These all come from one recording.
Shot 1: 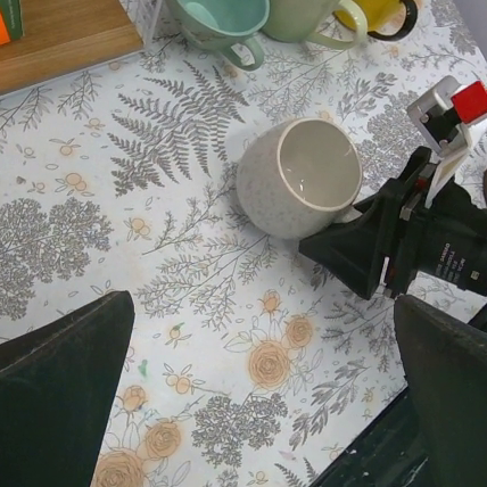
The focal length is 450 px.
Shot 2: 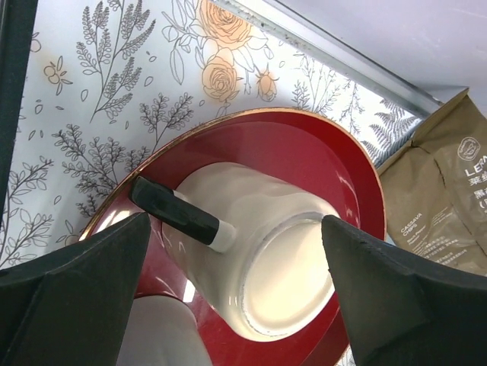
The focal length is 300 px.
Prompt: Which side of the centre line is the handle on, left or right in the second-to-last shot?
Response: Right.

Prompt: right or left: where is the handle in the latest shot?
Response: Left.

